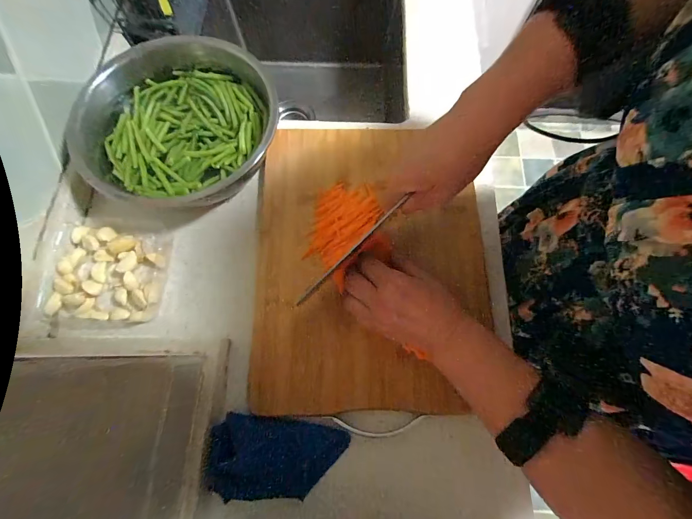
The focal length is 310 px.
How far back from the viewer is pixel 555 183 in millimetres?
336

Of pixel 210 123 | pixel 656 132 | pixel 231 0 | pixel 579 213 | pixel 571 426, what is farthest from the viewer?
pixel 231 0

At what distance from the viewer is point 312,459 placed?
34.7 cm

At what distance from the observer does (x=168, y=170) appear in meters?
0.413

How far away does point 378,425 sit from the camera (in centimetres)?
35.6

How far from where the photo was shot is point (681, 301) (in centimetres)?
15.9

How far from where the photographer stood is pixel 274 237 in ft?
1.382

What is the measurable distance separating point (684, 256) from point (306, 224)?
0.348 meters

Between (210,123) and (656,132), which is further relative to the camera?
(210,123)

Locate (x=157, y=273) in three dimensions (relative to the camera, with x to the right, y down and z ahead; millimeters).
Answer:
(-247, 19, 406)

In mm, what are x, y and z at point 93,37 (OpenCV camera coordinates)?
(-375, -329, 461)

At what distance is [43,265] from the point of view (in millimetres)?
393

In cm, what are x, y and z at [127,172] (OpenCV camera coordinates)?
(-29.2, -11.6, 41.4)

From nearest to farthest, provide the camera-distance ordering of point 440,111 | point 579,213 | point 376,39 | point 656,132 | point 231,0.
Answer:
point 656,132
point 579,213
point 231,0
point 376,39
point 440,111

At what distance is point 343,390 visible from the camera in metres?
0.366

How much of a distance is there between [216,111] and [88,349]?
342mm

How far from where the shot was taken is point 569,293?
0.295m

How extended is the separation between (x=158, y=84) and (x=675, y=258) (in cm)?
58.5

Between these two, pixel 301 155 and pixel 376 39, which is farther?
pixel 376 39

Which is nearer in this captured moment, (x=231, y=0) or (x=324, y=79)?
(x=231, y=0)

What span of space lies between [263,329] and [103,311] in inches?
8.09

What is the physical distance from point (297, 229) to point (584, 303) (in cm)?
32.3

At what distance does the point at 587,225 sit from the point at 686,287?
5.09 inches
